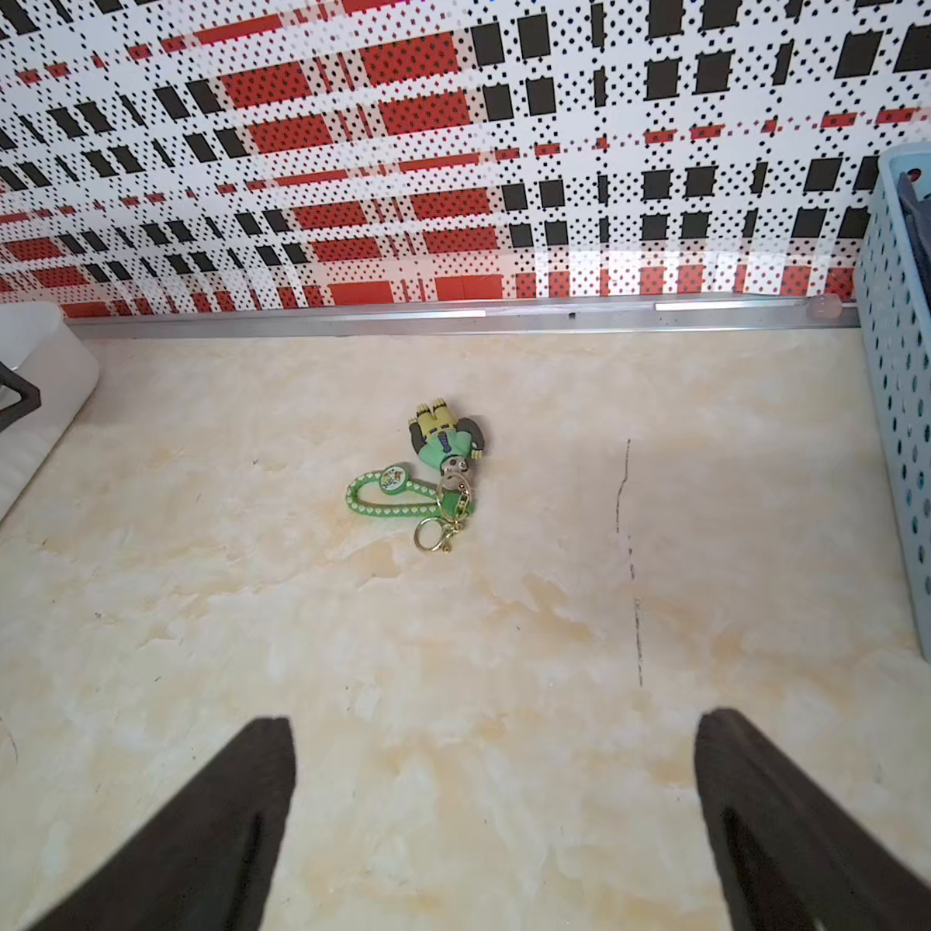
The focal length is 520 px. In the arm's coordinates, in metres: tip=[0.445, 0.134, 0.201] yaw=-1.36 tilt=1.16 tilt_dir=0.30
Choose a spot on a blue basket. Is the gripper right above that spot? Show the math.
Blue basket: at (907, 498)
Where the gripper would land: (571, 856)
Error right in the image ≈ 0.193 m
Error up in the image ≈ 0.142 m
Image right, in the arm's axes = (cos(yaw), sin(yaw)) = (cos(-1.36), sin(-1.36)) = (0.209, -0.978)
Image up, in the arm's axes = (-sin(yaw), cos(yaw)) = (0.978, 0.209)
Move = error right * image right + error up * image up = 0.193 * (0.209, -0.978) + 0.142 * (0.978, 0.209) = (0.179, -0.159) m
New position = tip + move = (0.445, 0.134) + (0.179, -0.159) = (0.624, -0.025) m
Length of the move = sqrt(0.179^2 + (-0.159)^2) = 0.239 m
Lined up (within 0.02 m)? 0.239 >= 0.02, so no
